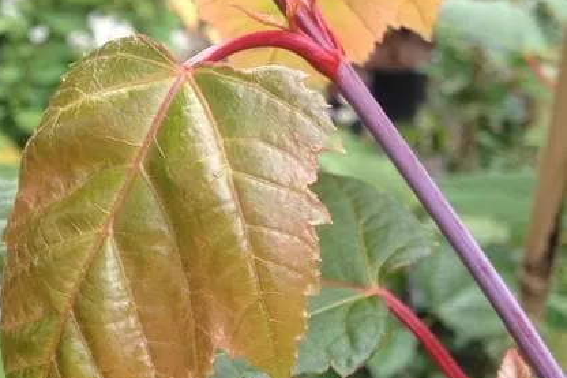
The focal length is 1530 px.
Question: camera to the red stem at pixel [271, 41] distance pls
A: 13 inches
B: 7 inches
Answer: A: 13 inches

